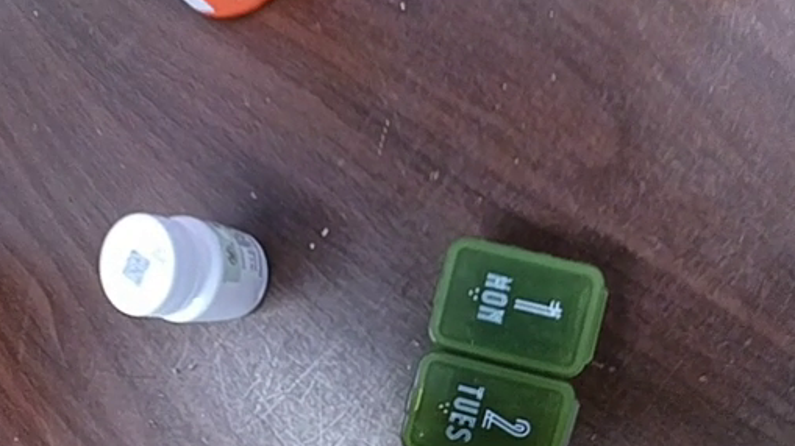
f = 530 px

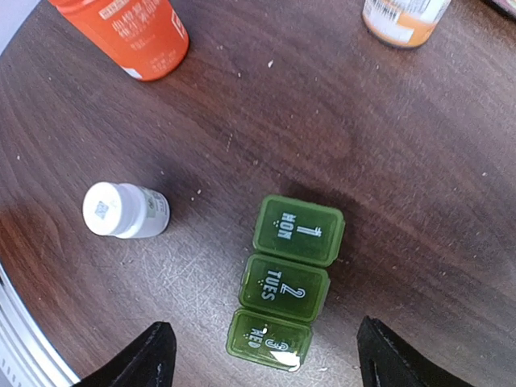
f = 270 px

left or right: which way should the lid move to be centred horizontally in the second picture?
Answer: right
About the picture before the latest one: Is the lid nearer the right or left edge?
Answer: left
